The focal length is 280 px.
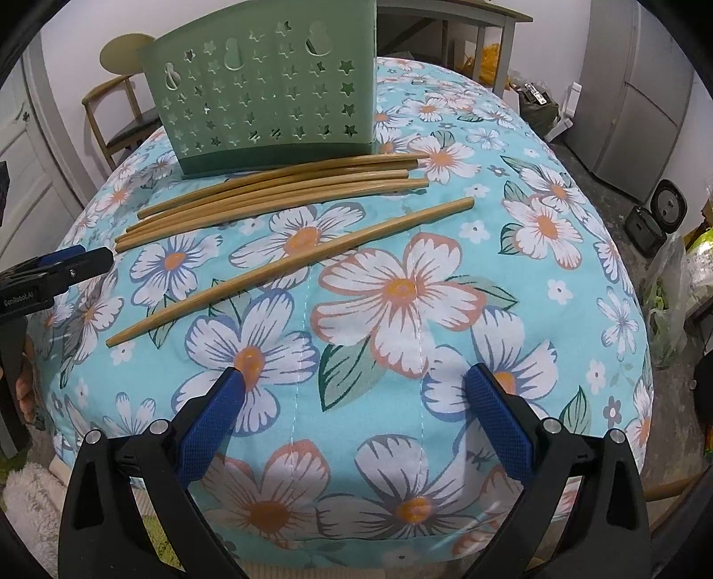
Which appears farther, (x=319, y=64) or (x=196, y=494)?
(x=319, y=64)

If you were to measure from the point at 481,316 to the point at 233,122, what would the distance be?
0.213 meters

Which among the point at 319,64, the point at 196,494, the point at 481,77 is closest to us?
the point at 196,494

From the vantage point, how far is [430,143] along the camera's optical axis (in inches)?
8.12

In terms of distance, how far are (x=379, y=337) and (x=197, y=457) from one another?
84 mm

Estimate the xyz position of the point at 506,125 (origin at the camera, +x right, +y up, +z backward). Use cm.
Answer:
(17.6, 19.4, -23.5)

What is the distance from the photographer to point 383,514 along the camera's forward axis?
0.082 meters

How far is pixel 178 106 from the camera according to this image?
14.8 cm

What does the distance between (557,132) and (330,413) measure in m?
2.232

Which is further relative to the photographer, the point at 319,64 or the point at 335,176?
the point at 335,176

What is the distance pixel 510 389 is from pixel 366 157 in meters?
0.171

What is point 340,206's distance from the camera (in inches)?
6.42

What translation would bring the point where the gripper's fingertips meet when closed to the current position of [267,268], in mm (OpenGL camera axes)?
(-44, 49, -3)

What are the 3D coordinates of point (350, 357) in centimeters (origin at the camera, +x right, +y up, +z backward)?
(-0.1, -2.6, -11.1)

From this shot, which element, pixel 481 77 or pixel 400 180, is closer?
pixel 400 180

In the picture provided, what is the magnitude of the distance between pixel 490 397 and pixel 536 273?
8.4 cm

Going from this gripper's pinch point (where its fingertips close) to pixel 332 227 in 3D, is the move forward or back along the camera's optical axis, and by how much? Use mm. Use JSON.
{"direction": "forward", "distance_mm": 23}

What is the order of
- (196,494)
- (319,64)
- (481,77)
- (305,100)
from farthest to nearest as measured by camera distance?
(481,77) > (305,100) > (319,64) > (196,494)

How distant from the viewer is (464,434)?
0.093 meters

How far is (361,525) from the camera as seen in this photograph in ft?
0.267

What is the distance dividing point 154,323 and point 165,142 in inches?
11.99

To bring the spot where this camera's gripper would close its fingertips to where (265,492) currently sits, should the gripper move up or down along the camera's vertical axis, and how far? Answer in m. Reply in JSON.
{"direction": "down", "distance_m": 0.041}

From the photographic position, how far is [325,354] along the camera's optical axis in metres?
0.112

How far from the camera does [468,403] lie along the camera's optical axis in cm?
9.9

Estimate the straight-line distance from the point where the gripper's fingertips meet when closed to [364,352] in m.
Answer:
0.022

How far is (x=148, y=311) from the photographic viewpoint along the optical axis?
0.410ft

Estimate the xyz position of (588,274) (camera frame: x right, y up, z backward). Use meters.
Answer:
(0.149, 0.013, -0.126)
